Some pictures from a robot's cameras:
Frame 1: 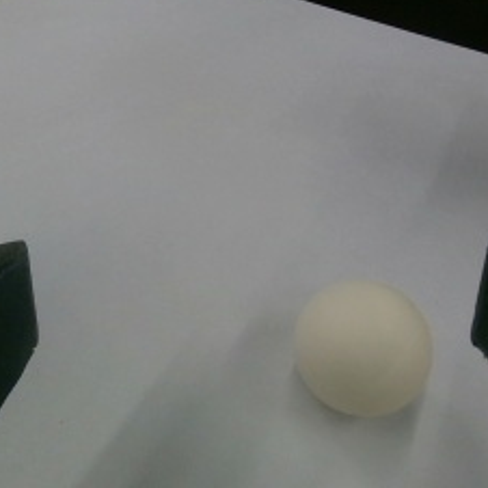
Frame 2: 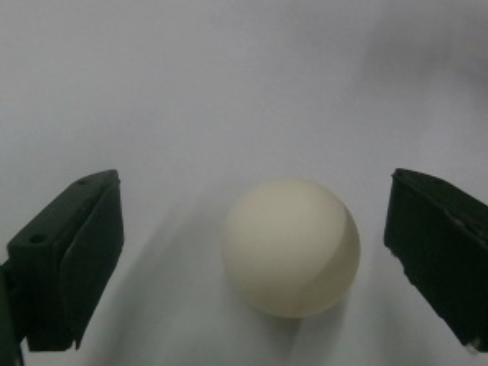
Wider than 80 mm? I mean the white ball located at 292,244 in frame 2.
No.
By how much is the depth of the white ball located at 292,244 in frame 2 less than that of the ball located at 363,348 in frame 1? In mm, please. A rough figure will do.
37
